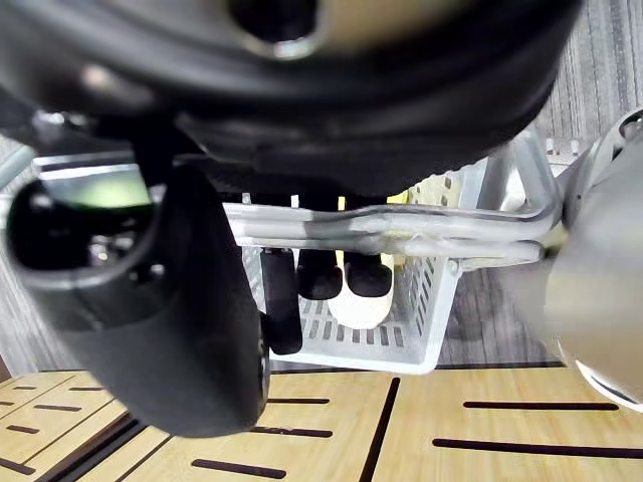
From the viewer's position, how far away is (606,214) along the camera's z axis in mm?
93

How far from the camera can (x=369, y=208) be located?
0.10 meters

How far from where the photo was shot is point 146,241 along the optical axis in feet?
0.15

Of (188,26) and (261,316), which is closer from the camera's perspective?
(188,26)

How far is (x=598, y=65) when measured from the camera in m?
0.46

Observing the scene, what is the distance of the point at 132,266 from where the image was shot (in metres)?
0.04

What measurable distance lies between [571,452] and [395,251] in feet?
1.26

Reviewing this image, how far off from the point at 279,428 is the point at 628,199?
0.52 m

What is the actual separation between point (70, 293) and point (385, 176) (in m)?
0.06

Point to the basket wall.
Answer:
(402,332)

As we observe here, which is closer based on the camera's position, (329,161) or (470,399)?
(329,161)

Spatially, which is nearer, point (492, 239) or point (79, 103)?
point (79, 103)

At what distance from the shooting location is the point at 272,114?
5.0 centimetres

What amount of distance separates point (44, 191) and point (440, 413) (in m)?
0.48

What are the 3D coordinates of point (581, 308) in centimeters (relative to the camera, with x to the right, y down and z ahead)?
(8.3, 2.1, 9.9)

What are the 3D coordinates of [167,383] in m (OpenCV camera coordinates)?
(-0.030, 0.026, 0.057)

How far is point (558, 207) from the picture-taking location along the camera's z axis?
0.11m

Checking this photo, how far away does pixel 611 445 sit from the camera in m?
0.31
